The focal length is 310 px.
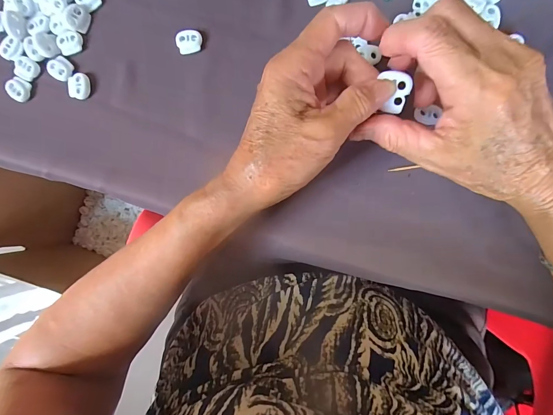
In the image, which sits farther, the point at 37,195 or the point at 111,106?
the point at 37,195

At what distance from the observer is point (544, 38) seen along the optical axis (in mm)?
243

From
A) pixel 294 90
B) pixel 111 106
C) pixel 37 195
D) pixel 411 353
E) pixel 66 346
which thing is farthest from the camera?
pixel 37 195

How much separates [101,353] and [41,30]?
0.916 ft

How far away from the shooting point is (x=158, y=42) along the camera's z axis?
27.0 cm

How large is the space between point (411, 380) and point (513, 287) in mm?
108

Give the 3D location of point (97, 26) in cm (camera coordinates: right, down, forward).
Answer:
(-16.0, -16.2, 27.9)

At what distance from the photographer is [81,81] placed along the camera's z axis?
0.903ft

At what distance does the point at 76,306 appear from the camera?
0.731ft

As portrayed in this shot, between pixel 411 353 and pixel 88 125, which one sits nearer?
pixel 411 353

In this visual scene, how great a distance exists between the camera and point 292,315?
26.6 cm

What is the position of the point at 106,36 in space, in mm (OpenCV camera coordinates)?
(-152, -153, 278)

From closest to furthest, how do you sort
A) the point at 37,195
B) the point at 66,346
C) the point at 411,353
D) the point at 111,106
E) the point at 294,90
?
the point at 294,90 → the point at 66,346 → the point at 411,353 → the point at 111,106 → the point at 37,195

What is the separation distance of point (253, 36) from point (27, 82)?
20.8cm

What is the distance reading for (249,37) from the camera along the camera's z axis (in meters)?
0.27

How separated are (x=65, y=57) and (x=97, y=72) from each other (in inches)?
1.25

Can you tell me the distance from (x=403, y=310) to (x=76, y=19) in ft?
1.27

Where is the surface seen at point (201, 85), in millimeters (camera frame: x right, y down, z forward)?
(-64, -106, 269)

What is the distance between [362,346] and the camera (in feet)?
0.80

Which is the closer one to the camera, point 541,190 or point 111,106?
point 541,190

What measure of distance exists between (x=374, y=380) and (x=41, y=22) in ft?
1.33

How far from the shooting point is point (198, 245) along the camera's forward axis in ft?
0.68

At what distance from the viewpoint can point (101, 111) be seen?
0.28 m
